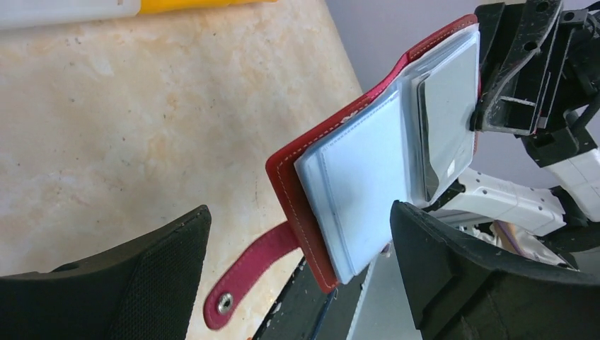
Camera distance of the point at (161, 88)?
a) 5.3 inches
b) 9.9 inches
c) 18.7 inches
b
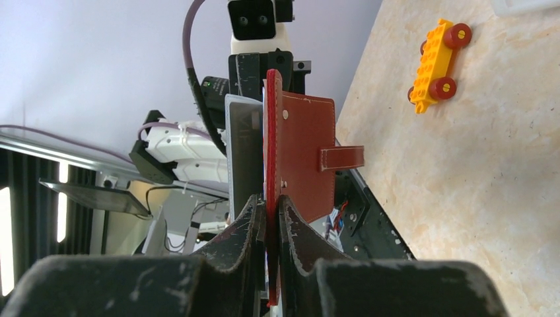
Camera distance of the point at (535, 110)?
a) 19.8 inches
b) 9.3 inches
b
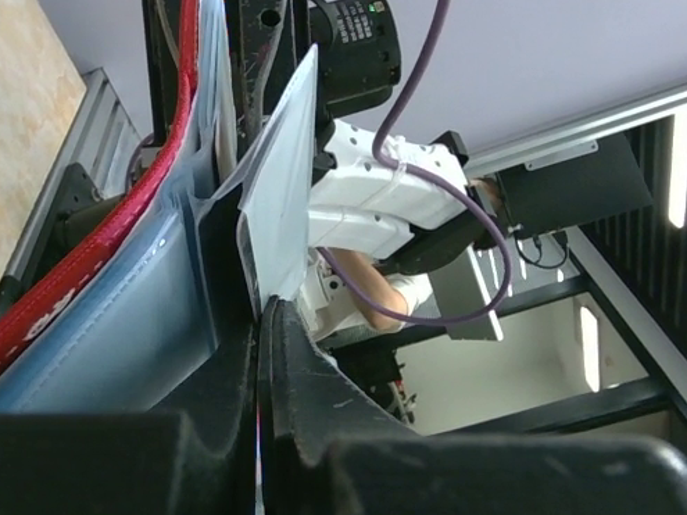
Camera distance of the point at (301, 375)?
a) 8.5 inches
b) 18.3 inches
c) 3.9 inches
d) 39.7 inches
c
